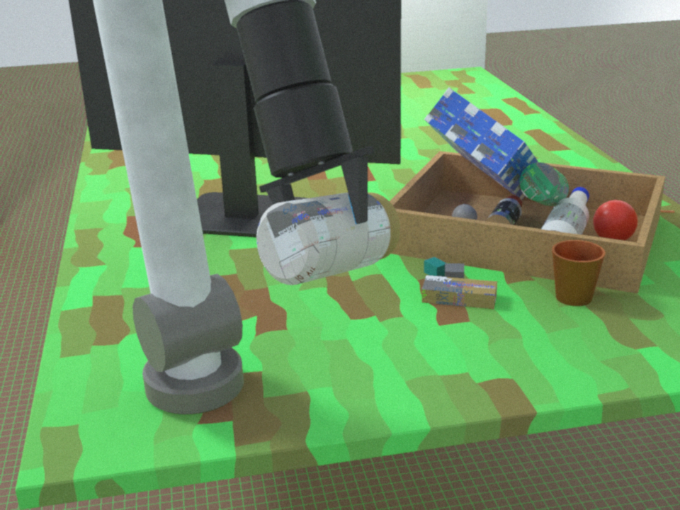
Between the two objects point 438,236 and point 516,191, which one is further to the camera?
point 516,191

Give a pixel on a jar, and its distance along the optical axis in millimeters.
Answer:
(543, 184), 1384 millimeters

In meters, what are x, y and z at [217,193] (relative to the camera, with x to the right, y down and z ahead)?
(-0.230, -0.117, 1.673)

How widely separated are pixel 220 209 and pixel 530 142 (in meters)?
0.720

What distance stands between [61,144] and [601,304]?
3.307 meters

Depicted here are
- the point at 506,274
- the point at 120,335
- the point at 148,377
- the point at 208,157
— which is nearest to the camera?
the point at 148,377

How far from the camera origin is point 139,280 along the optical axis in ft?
4.518

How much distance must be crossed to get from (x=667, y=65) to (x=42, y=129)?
3.427m

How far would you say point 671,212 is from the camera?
5.098 ft

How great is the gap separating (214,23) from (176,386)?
663 mm

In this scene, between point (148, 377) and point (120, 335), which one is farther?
point (120, 335)

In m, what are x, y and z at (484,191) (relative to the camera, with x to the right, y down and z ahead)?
(0.267, -0.117, 1.642)

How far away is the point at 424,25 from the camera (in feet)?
8.033

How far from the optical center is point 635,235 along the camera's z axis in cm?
146.8

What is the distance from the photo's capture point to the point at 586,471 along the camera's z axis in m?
1.928

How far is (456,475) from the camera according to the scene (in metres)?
1.927

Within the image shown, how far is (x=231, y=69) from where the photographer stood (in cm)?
144.5

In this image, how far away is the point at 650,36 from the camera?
5765mm

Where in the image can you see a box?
(481,140)
